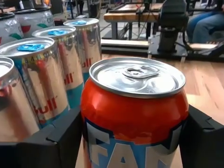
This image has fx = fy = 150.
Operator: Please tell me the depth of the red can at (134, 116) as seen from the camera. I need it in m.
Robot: 0.070 m.
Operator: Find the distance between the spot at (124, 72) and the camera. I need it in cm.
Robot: It's about 8.9 cm away.
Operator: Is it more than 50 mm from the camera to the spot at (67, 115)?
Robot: Yes
